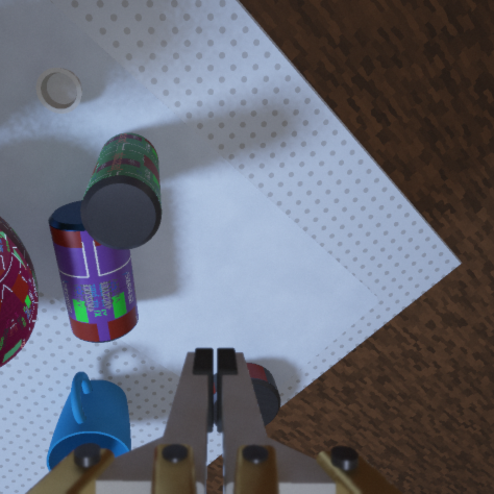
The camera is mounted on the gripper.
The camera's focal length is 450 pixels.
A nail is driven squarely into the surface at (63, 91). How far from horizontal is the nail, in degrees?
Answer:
90
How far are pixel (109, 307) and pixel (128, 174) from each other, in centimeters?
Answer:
15.8
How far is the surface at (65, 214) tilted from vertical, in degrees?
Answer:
0
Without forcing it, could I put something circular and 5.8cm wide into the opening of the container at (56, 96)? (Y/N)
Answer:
N
